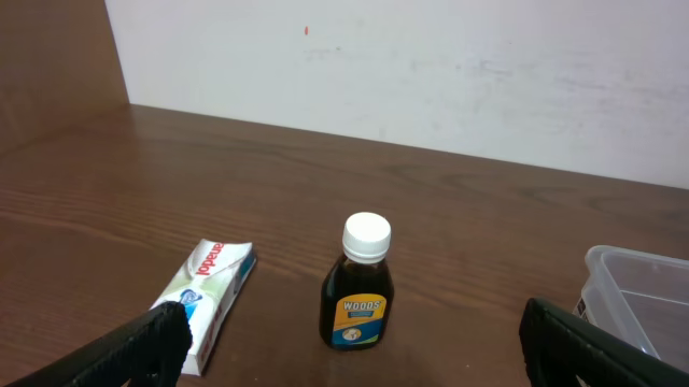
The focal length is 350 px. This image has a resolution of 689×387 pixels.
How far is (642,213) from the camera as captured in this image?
48.6 cm

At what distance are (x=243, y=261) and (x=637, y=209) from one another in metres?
0.543

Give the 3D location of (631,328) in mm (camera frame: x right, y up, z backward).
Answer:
(150, -71, -184)

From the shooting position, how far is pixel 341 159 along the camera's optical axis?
0.541 meters

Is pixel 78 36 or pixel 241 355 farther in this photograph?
pixel 78 36

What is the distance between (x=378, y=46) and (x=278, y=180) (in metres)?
0.257

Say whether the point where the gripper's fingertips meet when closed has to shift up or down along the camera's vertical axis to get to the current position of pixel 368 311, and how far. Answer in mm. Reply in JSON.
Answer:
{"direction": "down", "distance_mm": 48}

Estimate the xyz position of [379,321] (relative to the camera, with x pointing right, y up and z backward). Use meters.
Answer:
(0.023, -0.093, -0.254)

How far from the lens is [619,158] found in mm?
550

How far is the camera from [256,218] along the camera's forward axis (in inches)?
15.68

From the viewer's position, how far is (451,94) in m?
0.549

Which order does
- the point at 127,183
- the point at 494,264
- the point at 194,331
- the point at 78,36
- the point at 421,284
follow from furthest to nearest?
the point at 78,36 > the point at 127,183 > the point at 494,264 > the point at 421,284 > the point at 194,331

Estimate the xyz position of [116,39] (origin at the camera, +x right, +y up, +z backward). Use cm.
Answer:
(-40.5, 27.3, -60.6)

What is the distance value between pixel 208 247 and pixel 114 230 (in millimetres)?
127

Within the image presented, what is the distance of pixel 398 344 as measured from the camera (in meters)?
0.277

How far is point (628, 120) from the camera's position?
52.1 centimetres

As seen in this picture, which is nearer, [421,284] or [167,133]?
[421,284]

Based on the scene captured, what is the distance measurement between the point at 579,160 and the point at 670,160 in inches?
5.01

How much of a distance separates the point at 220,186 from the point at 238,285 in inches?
7.38

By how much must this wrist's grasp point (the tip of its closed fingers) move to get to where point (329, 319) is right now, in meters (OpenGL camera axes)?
(-0.012, -0.057, -0.157)

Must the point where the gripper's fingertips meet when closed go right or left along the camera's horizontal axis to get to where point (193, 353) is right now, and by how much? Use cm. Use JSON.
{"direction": "left", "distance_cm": 10.1}

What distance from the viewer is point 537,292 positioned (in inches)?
13.29

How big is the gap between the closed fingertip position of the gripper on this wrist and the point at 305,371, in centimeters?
18.5

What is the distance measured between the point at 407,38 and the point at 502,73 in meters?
0.151

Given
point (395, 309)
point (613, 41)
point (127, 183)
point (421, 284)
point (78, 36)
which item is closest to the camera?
point (395, 309)

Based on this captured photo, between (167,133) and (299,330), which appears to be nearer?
(299,330)

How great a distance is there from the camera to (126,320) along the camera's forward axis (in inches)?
10.72
